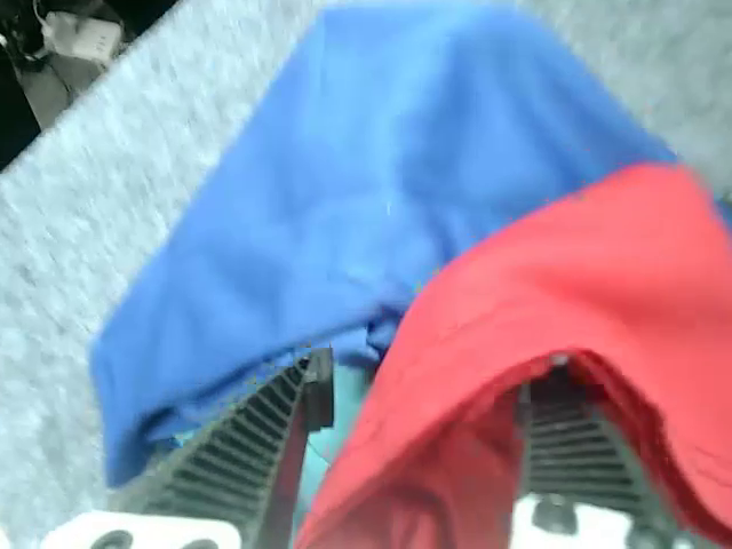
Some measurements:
> Report the depth value at the spot at (26, 383). Spell it out.
Two hundred fifty-nine millimetres.
> Find the distance between the spot at (30, 286) and the spot at (525, 511). Spell it out.
Two hundred seventy-eight millimetres.
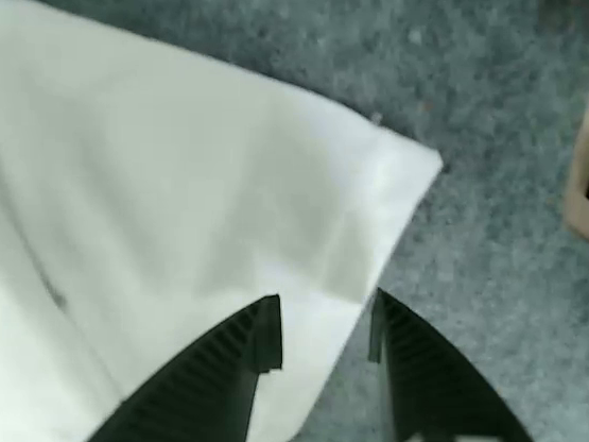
> Report the depth value at the spot at (140, 72). Spell it out.
One hundred ten millimetres.
> Find the distance between the spot at (452, 157) and the spot at (140, 72). Spell it out.
Seventy-seven millimetres.
